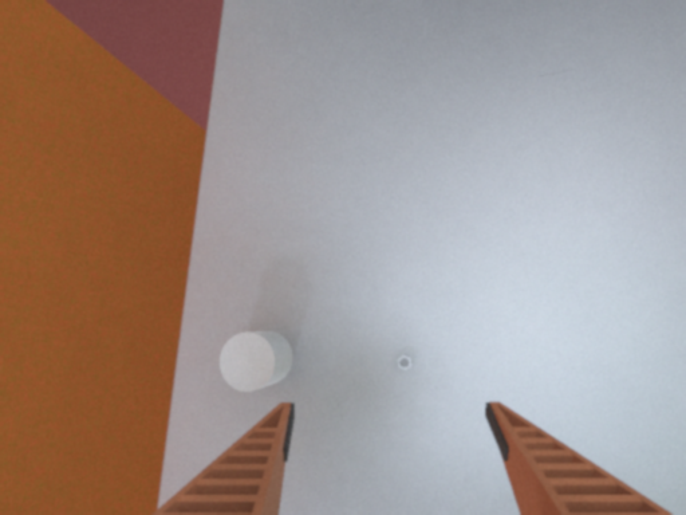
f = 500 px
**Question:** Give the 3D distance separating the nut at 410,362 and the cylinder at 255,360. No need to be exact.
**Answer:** 11 cm

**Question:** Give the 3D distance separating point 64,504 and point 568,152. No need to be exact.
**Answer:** 83 cm

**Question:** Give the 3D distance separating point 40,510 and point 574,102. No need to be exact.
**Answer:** 83 cm

